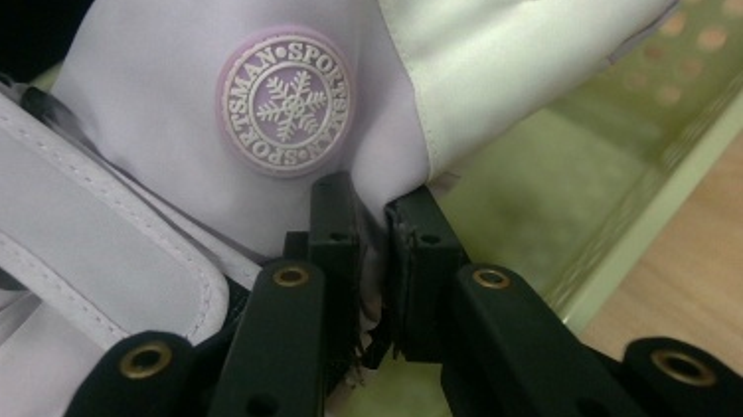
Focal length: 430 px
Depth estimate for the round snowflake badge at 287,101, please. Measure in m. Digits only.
0.091

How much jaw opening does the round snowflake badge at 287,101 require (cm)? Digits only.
2.9

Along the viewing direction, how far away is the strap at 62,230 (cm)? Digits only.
8.5

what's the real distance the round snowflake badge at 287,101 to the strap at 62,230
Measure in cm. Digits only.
5.2

